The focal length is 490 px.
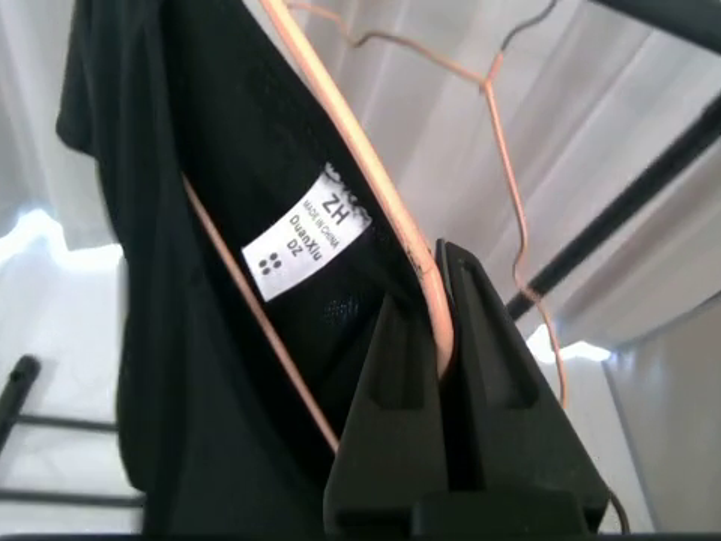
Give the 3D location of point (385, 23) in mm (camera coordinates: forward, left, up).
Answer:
(739, -38, 379)

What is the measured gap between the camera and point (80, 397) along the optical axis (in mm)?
1039

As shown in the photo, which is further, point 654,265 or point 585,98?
point 654,265

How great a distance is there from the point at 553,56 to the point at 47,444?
1.160 meters

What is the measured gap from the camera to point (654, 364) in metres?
1.364

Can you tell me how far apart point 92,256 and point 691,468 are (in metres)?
1.619

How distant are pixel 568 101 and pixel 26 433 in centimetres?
118.5

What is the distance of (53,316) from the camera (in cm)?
110.6

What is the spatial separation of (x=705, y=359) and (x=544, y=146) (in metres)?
0.824

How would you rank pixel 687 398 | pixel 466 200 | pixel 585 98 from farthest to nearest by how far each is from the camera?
pixel 687 398
pixel 466 200
pixel 585 98

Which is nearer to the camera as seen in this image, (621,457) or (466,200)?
(466,200)

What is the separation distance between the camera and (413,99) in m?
0.844

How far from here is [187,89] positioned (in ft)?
0.640

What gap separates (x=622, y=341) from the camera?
1.387 metres

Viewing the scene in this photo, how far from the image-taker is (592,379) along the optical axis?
1.457 meters

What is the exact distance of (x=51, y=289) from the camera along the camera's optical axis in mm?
1134

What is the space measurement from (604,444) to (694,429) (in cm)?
24.0

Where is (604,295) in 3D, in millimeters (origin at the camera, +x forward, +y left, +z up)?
(1214, -629, -63)

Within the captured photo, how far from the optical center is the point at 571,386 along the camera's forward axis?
141.9 centimetres

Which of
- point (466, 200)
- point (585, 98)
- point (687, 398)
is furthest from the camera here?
point (687, 398)

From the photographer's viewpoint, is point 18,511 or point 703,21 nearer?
point 703,21

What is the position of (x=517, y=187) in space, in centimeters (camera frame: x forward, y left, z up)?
(97.7, -32.1, 17.2)

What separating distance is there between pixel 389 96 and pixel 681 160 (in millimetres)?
606
